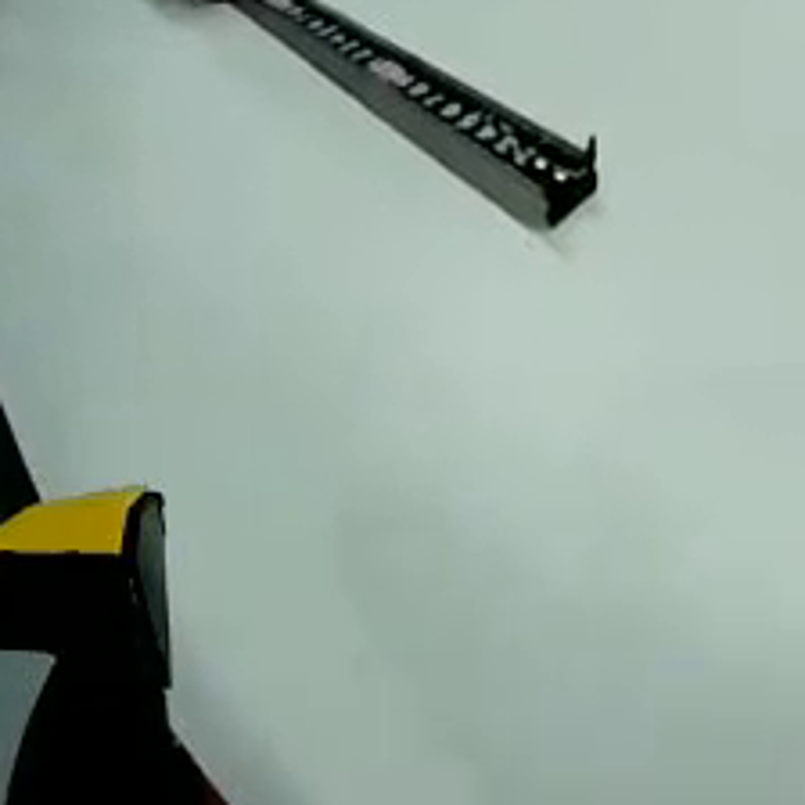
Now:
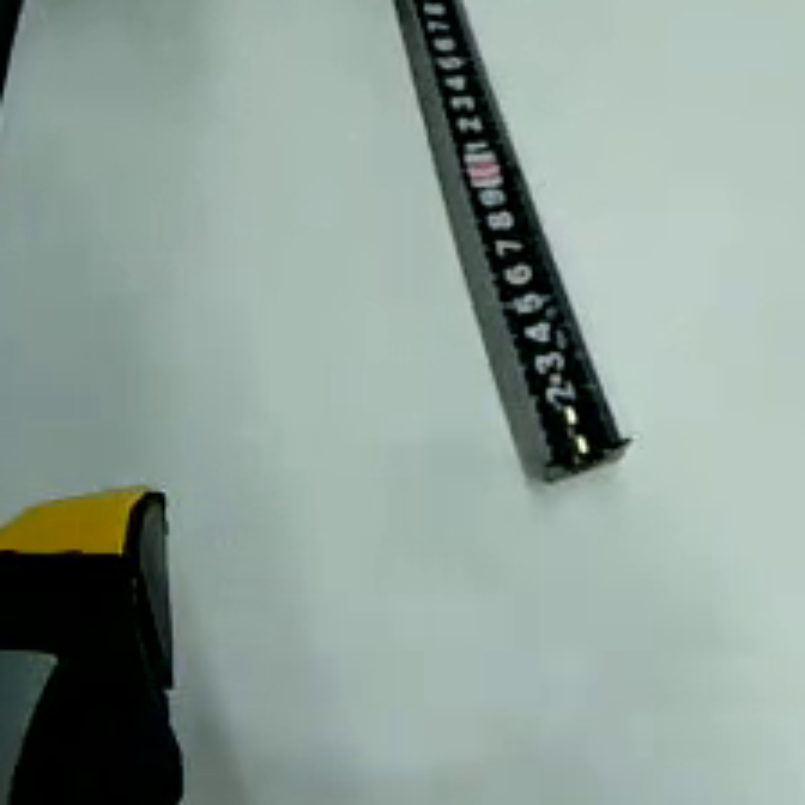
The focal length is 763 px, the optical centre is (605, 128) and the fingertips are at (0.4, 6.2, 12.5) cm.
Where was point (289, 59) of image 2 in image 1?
[190, 89]
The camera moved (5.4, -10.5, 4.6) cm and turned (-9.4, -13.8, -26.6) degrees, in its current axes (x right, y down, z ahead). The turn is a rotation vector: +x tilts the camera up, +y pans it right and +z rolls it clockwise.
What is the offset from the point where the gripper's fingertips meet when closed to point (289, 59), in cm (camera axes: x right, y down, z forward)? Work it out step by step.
In image 1: (190, 89)
Lens distortion: too large to triangulate
Depth by eye: about 28.7 cm
Right of the camera: about -12.7 cm
Down from the camera: about -2.8 cm
From the fingertips = (right, down, depth) - fingertips = (-12.7, -2.8, 28.7) - (0.4, 6.2, 12.5) = (-13.1, -9.0, 16.2) cm
Would the fingertips close on that exact spot? no
